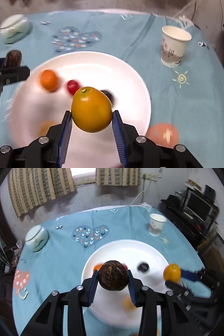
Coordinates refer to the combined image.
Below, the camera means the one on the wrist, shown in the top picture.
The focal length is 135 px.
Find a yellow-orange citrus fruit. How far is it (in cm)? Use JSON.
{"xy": [91, 110], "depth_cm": 10.3}
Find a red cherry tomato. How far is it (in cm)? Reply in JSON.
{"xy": [73, 86], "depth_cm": 24.6}
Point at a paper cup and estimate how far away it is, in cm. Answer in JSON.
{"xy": [174, 46], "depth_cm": 24.3}
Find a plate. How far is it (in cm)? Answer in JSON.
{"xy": [95, 62], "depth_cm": 29.3}
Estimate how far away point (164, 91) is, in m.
0.244
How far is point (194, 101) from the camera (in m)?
0.211
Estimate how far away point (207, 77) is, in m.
0.234
